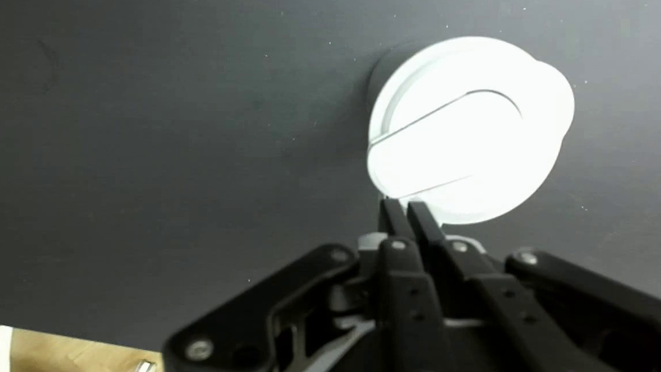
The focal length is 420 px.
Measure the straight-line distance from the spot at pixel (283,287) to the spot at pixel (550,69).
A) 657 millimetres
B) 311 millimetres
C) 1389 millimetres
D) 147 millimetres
D) 147 millimetres
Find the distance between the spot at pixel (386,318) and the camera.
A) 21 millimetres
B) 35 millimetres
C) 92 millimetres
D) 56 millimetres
C) 92 millimetres
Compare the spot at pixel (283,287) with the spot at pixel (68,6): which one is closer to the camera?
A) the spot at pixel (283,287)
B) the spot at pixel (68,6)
A) the spot at pixel (283,287)
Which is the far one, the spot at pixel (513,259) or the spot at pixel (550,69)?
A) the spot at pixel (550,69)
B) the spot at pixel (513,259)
A) the spot at pixel (550,69)
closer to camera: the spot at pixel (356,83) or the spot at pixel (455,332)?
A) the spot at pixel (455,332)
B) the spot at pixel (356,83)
A) the spot at pixel (455,332)
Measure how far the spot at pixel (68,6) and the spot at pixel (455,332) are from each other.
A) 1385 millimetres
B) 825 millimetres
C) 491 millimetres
C) 491 millimetres
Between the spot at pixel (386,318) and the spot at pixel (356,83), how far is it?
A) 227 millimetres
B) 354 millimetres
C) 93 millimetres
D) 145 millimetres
B) 354 millimetres
